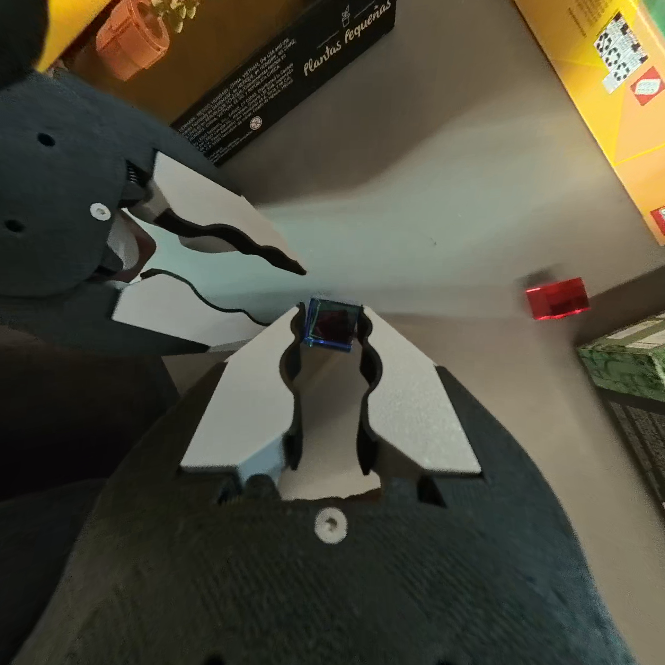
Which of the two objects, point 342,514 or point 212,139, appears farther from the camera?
point 212,139

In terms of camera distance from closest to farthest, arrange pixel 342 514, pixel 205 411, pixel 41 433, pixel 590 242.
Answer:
pixel 342 514 < pixel 205 411 < pixel 41 433 < pixel 590 242

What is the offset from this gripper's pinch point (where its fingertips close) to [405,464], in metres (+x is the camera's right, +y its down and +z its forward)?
(0.017, 0.046, -0.087)

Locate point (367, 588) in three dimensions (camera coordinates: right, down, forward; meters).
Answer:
(0.005, 0.039, 0.043)

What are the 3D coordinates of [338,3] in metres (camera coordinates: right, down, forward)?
(0.004, -0.220, 0.186)

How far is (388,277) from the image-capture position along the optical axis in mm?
235

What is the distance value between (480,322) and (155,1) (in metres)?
0.327

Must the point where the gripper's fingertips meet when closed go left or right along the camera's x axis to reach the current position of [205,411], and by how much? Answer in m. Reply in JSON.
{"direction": "left", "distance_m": 0.035}

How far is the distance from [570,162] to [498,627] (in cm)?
29.1

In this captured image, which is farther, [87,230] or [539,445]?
[539,445]

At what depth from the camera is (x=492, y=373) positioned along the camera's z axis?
225mm

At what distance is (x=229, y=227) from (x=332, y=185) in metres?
0.133

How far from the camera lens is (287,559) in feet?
0.150

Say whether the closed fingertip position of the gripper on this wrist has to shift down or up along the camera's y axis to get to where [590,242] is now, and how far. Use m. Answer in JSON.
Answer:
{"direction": "up", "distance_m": 0.054}

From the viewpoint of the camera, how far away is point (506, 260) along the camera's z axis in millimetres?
222

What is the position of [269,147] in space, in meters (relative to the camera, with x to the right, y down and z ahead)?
(-0.055, -0.163, 0.245)

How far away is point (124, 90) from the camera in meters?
0.197

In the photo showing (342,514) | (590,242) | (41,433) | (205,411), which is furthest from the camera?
(590,242)

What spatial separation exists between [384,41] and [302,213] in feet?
0.502

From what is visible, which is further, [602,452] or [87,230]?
[602,452]

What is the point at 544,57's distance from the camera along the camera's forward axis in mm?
214

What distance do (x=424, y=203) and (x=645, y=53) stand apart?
13.7cm

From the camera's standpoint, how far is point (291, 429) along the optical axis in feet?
0.235

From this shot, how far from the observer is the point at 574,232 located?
0.214 metres

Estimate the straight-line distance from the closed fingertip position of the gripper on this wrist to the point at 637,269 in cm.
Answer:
23.8

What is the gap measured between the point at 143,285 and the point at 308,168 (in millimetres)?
187

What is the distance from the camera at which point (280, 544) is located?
4.7cm
